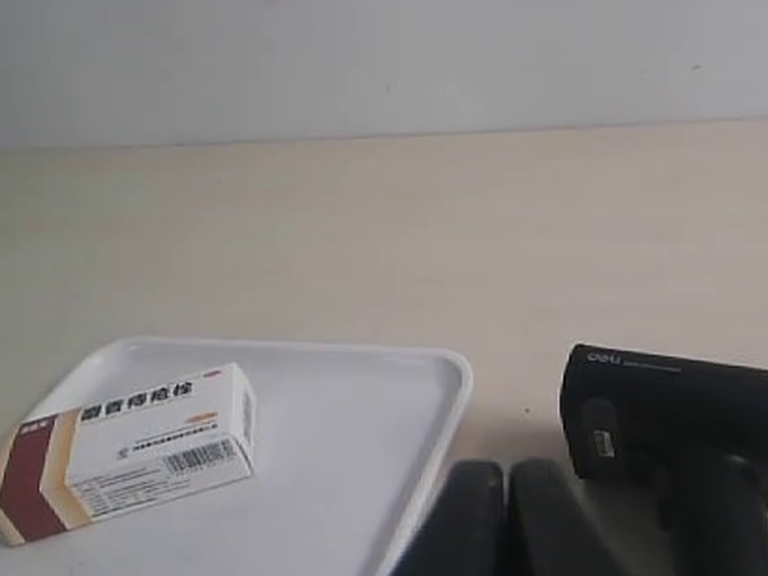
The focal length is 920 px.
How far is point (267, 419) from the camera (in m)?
0.49
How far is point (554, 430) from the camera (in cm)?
44.2
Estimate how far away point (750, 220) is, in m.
0.55
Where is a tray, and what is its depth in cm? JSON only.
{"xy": [344, 496], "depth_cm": 43.3}
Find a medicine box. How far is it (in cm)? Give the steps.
Pixel: (122, 449)
Endpoints: (102, 400), (135, 511)
Span in the image = √((135 - 102)² + (511 - 400)²) = 116 px
Actual span ≈ 6.1 cm
Depth = focal length · actual span / span in the image = 920 · 6.1 / 116 = 48.4 cm
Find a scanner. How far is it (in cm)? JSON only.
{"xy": [691, 458], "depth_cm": 36.2}
